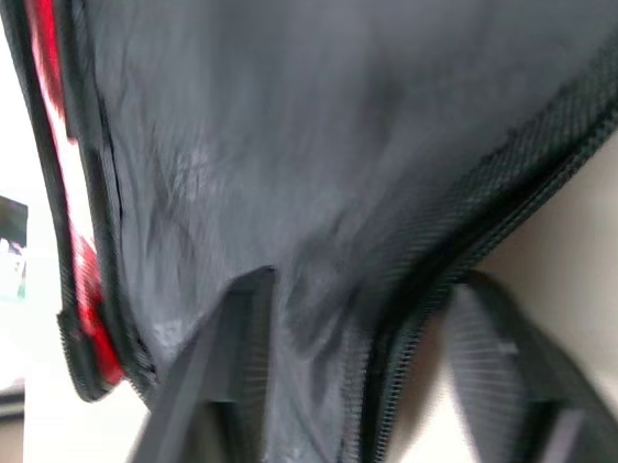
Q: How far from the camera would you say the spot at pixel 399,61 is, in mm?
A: 104mm
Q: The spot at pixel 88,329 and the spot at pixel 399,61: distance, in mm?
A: 186mm
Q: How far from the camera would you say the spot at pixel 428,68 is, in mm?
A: 101mm
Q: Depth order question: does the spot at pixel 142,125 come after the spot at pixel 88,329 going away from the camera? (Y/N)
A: N
